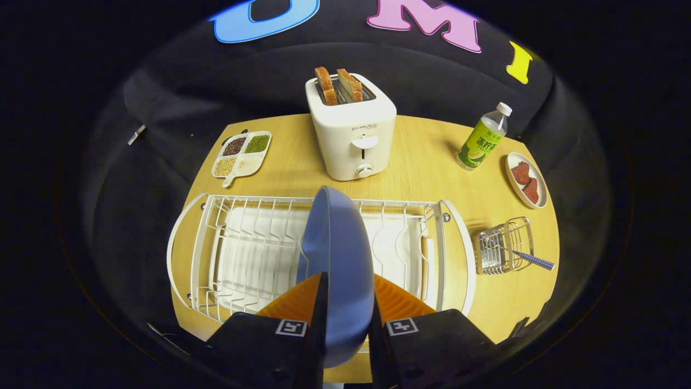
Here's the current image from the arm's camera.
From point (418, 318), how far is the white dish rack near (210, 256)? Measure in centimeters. Estimated: 37.3 cm.
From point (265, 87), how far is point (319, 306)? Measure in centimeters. Estimated: 58.6 cm.
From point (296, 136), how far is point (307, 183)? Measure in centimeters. Estimated: 15.7 cm.
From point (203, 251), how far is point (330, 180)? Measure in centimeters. Estimated: 31.8 cm.
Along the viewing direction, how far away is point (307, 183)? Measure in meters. Approximately 0.350 m.
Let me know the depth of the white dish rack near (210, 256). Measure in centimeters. The white dish rack near (210, 256) sits about 26.5 cm away.
